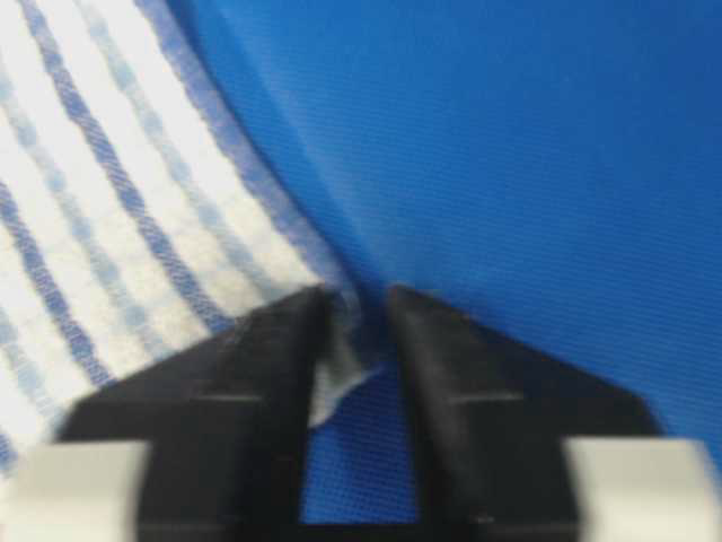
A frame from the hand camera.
The camera sees the spot at pixel (461, 298) at a depth of 16.4 cm.
In camera coordinates, the spot at pixel (254, 114) has a depth of 17.4 cm.
The camera is separated from the spot at pixel (270, 111) by 17.4 cm.
From where the picture was taken, the spot at pixel (222, 136) is about 17.4 cm away.
The z-distance from the camera to the spot at pixel (676, 58) is 17.1 cm.
Measured from the camera, the spot at pixel (690, 320) is 16.0 cm away.
From the lens, the spot at pixel (688, 283) is about 16.2 cm away.
